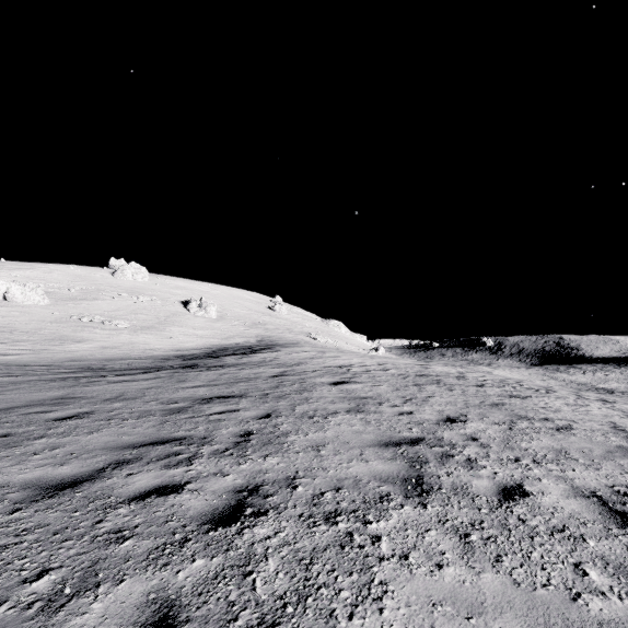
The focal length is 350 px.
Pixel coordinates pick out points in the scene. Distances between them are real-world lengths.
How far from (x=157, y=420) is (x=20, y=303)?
49.9 meters

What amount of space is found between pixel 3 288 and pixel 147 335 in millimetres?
20002

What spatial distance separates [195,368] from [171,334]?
29.6 metres

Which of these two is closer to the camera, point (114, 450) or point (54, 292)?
point (114, 450)

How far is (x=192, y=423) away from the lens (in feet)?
22.7

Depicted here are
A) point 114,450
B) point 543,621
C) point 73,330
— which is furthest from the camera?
point 73,330

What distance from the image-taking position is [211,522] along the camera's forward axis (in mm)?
3303

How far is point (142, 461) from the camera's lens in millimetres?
4903

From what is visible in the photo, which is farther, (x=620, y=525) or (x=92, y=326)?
(x=92, y=326)

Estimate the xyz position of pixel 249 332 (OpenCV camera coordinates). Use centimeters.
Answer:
(-1016, 297, 5584)

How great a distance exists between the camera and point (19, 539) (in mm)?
3014

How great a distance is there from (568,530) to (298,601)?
279cm

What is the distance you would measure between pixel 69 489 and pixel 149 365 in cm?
1763

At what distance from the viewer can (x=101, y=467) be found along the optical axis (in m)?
4.66

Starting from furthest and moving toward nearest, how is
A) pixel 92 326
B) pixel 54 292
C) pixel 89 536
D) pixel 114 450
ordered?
pixel 54 292
pixel 92 326
pixel 114 450
pixel 89 536

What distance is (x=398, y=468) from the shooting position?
474cm

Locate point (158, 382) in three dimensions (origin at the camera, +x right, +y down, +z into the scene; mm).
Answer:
(-5722, 2534, 12945)

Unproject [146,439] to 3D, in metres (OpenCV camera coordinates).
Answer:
(-2.81, 2.11, 5.91)

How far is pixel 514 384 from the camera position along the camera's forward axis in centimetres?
1646

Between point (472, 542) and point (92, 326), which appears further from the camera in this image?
point (92, 326)

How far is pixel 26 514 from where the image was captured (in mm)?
3437

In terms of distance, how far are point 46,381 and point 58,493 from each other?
11853 mm

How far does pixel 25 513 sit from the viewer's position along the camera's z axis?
3.46 meters
